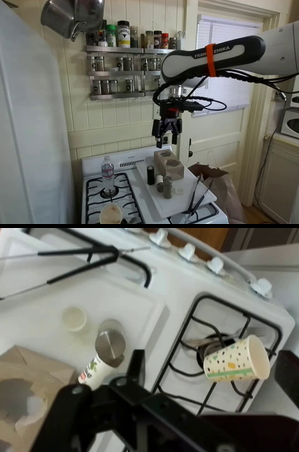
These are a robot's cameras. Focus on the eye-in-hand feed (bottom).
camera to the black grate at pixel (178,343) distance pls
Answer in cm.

I'd say 53 cm.

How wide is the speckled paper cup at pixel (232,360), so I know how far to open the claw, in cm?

That'd be about 7 cm.

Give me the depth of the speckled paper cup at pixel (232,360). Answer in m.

Roughly 0.46 m.

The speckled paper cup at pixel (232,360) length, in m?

It's 0.13 m long.

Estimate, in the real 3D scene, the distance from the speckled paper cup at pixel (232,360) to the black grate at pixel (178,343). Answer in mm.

Close to 120 mm.

